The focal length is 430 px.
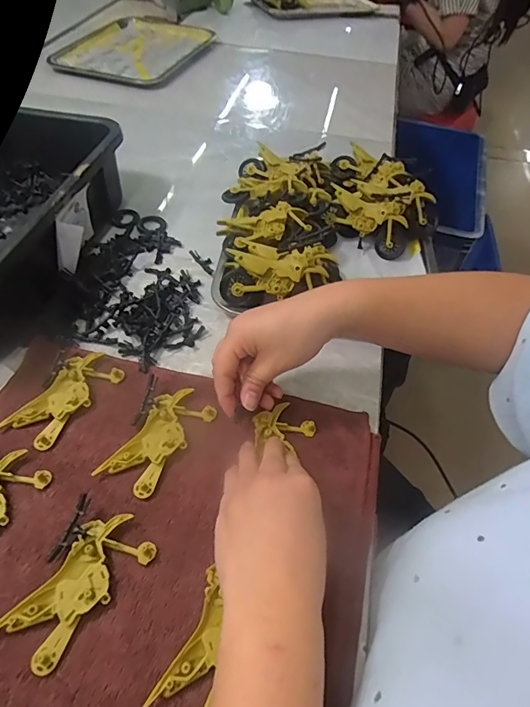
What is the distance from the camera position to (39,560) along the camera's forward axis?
318 millimetres

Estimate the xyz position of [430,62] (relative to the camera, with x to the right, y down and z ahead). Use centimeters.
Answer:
(57.2, -101.0, 150.6)

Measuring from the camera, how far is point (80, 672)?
0.28m

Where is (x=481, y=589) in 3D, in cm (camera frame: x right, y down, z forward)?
(11.0, 12.0, 22.1)

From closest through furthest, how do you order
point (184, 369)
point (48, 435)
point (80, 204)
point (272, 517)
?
point (272, 517) < point (48, 435) < point (184, 369) < point (80, 204)

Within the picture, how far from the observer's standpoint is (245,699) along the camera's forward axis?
203 millimetres

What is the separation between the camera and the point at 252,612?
0.23 metres

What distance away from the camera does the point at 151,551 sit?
0.32 metres

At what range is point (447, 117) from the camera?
1.65 m

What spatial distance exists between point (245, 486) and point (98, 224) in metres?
0.44

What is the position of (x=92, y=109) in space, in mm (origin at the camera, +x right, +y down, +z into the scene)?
(-320, -453, 808)

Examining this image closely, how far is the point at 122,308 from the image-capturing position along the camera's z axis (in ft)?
1.57

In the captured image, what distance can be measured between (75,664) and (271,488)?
0.17 meters

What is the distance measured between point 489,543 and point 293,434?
0.599ft

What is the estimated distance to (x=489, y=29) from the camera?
140.8 centimetres

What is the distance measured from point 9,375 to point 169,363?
0.15 meters

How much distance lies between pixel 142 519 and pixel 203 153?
23.27 inches

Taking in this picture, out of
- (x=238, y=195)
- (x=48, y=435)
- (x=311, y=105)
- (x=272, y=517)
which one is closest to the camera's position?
(x=272, y=517)

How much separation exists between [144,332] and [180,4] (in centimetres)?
121.7

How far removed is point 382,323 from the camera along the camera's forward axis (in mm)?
364

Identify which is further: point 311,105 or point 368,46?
point 368,46

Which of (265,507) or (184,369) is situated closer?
(265,507)

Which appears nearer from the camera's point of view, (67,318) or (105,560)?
(105,560)
